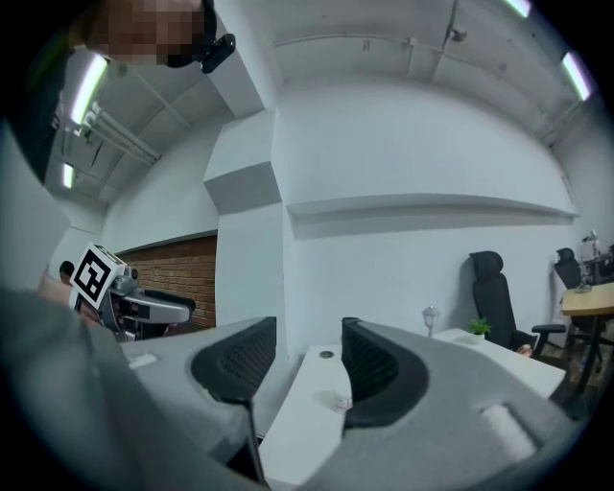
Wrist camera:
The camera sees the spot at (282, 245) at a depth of 0.664 meters.
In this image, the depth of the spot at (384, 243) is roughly 0.769 meters.
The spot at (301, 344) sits 0.728 meters from the camera.
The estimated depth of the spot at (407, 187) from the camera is 0.641 meters.
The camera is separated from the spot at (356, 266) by 0.773 meters.
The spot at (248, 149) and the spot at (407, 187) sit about 0.849 meters from each other.
